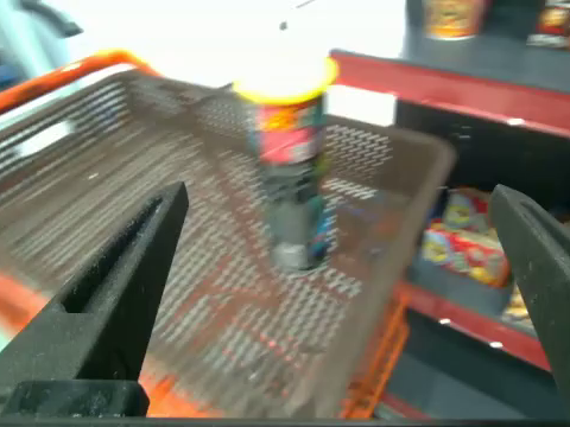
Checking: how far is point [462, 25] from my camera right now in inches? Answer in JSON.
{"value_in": 19}
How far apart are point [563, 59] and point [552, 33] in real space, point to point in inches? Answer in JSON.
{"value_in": 2}
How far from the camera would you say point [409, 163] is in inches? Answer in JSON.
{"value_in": 18}
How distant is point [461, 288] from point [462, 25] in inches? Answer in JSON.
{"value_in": 17}
